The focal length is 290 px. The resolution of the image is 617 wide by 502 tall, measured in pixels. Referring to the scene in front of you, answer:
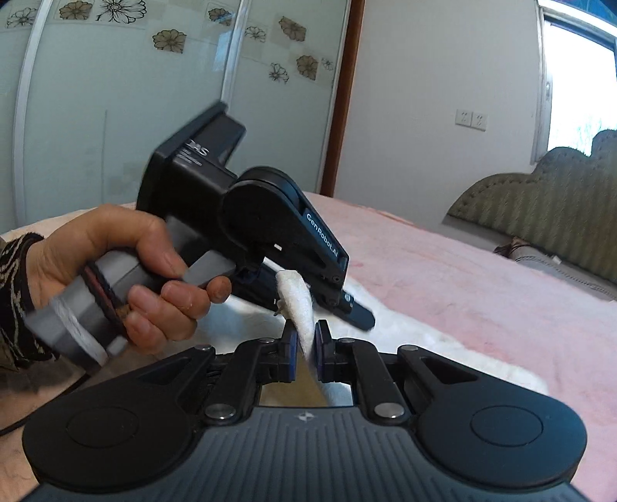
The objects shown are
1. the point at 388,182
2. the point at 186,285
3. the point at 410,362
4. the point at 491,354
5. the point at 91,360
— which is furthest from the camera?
the point at 388,182

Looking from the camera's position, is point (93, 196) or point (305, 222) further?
point (93, 196)

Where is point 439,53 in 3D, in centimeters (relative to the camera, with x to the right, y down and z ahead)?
(75.7, -118.1, 120.9)

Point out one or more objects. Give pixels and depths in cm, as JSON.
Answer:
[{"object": "pink bedspread", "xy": [482, 278], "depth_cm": 48.6}]

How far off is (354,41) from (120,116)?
1.490 meters

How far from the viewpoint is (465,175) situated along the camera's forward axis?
1.319m

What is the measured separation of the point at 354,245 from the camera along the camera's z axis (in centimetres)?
53.6

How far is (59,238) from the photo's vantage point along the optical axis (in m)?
0.121

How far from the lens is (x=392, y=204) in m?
1.617

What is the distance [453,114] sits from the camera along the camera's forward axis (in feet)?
4.195

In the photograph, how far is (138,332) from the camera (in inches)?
4.99

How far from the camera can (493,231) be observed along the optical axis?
127.4cm

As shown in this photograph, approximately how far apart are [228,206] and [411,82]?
1691 millimetres

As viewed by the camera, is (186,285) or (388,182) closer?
(186,285)

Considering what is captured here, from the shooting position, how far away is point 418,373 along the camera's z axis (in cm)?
7.2

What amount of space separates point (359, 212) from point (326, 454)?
76.1 centimetres

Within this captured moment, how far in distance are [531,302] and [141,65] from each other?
1230 millimetres

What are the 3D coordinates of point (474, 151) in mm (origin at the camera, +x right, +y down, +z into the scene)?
(886, -567, 1259)
